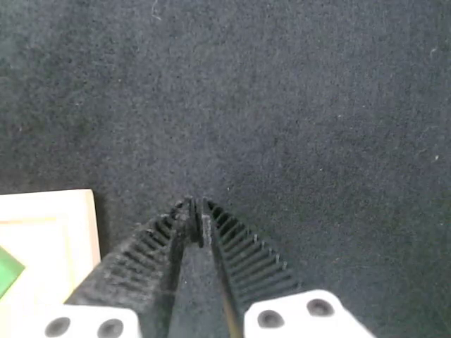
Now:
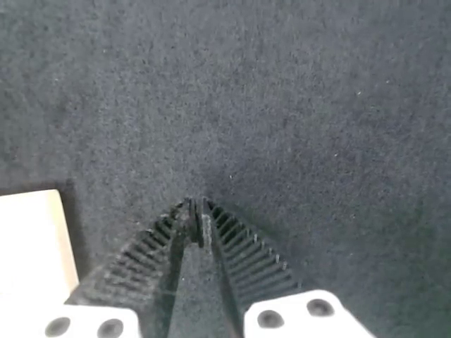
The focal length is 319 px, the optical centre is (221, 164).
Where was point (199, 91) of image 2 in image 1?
[200, 114]
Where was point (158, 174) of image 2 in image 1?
[164, 186]
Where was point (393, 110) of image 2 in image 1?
[369, 130]
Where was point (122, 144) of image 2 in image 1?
[133, 160]
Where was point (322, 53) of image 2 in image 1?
[306, 82]
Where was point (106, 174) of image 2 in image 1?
[118, 187]
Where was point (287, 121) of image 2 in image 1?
[278, 140]
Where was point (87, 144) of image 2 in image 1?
[101, 160]
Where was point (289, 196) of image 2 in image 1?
[281, 206]
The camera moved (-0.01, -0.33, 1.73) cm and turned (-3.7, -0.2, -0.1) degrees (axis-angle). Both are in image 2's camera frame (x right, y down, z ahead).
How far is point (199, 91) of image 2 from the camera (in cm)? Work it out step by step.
Same point in image 1: (200, 114)
Lens distortion: small
With the camera's turn undone = (200, 114) rotated by (3.7, 0.2, 0.1) degrees = (201, 93)
Disparity in x = 201 - 199 = 2 px, too small to triangulate
Depth ≈ 12.5 cm
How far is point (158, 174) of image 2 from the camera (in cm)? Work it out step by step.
Same point in image 1: (164, 186)
Lens distortion: small
With the camera's turn undone = (164, 186) rotated by (3.7, 0.2, 0.1) degrees = (165, 165)
Disparity in y = 165 - 174 = -9 px, too small to triangulate
Depth ≈ 13.0 cm
